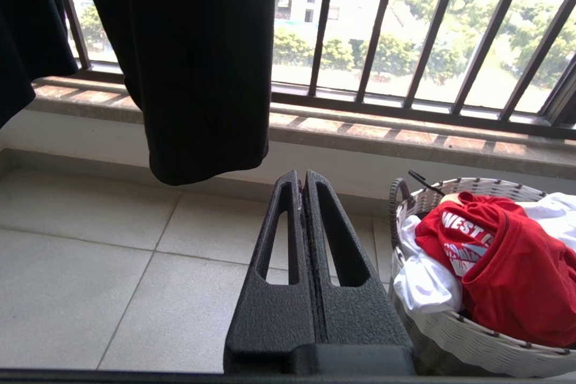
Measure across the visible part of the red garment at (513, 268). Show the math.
Physical span ≈ 15.1 cm
Edges: (465, 305), (555, 238)
Span in the image = sqrt((555 - 465)^2 + (305 - 238)^2) = 112 px
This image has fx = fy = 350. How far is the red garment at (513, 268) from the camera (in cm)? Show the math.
Depth = focal length * physical span / span in the image = 350 * 15.1 / 112 = 47.2 cm
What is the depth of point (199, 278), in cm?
85.7
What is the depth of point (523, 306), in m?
0.438
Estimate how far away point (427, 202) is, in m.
0.673
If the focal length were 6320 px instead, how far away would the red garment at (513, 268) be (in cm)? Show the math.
Depth = focal length * physical span / span in the image = 6320 * 15.1 / 112 = 852.1 cm
